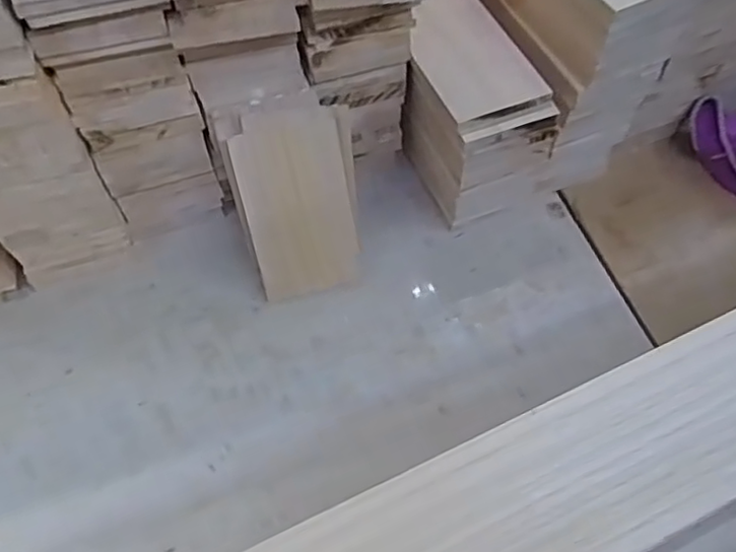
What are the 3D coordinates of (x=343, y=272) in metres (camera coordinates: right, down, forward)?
(-0.018, -0.003, 0.497)

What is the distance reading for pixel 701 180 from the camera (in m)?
0.551

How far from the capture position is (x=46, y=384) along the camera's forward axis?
1.551 feet

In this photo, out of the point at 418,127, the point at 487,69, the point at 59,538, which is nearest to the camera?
the point at 59,538

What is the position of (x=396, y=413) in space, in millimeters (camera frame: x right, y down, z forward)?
(20, 95, 453)

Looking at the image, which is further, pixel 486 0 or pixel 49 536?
pixel 486 0

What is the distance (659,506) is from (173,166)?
382mm

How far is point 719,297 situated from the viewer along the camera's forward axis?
1.626 feet

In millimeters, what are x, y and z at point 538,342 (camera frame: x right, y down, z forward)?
(125, 49, 479)

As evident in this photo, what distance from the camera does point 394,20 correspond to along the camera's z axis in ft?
1.482

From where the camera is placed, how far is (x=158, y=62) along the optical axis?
0.422 metres

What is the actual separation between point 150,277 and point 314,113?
180mm

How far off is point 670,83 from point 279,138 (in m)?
0.305

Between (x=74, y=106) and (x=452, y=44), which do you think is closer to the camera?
(x=74, y=106)

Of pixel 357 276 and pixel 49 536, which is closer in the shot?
pixel 49 536

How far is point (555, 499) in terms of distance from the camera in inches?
11.38

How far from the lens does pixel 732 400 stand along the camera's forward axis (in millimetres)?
308

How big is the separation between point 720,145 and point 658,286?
0.142 m

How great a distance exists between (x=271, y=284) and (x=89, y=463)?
16.8 centimetres

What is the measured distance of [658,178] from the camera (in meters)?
0.549

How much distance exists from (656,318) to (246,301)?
307mm

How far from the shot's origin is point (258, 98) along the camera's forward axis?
46.2 centimetres

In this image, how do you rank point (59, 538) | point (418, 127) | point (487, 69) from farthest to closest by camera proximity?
point (418, 127), point (487, 69), point (59, 538)
